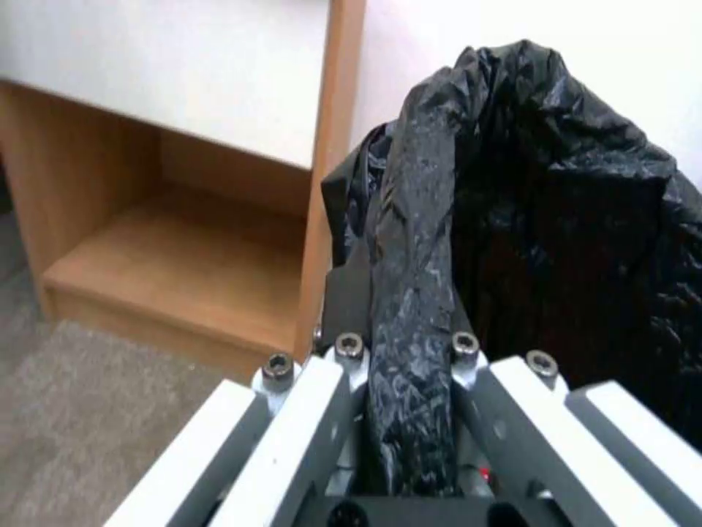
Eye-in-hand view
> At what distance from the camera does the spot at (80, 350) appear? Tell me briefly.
Somewhere near 51.3 cm.
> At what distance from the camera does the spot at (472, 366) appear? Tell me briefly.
Somewhere near 9.2 cm.
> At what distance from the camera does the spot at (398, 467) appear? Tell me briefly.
Somewhere near 8.1 cm.
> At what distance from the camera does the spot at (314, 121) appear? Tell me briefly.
Somewhere near 37.8 cm.
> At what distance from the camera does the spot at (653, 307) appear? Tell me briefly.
Somewhere near 20.0 cm.
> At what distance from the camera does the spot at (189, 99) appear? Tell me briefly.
Somewhere near 38.2 cm.
